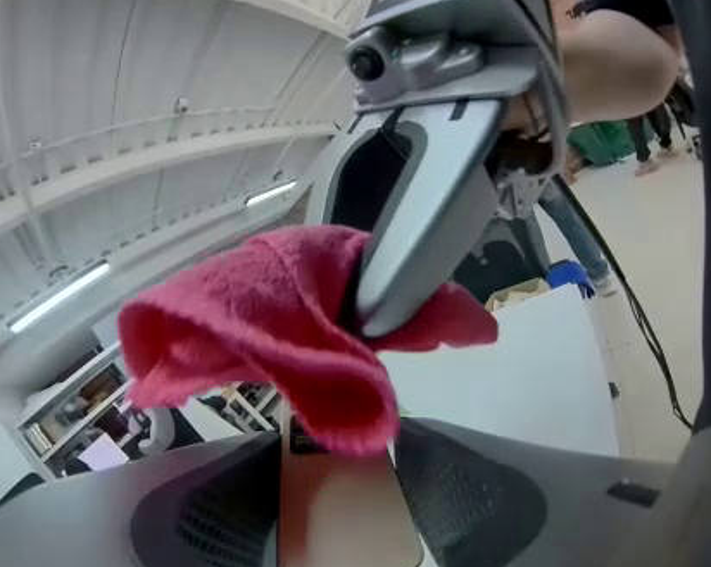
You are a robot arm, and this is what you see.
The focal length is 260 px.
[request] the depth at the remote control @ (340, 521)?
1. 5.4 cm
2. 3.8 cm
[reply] 1
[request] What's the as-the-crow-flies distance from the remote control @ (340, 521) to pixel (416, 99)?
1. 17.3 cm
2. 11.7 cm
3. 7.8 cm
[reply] 1
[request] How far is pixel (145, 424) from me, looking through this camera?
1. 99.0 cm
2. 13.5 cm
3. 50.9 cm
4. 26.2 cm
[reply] 1
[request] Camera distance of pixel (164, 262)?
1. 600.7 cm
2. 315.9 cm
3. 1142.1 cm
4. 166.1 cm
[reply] 2
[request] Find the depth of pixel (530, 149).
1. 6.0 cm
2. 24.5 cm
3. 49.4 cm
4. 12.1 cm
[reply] 4
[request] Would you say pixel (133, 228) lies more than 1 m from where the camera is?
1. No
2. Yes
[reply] 2
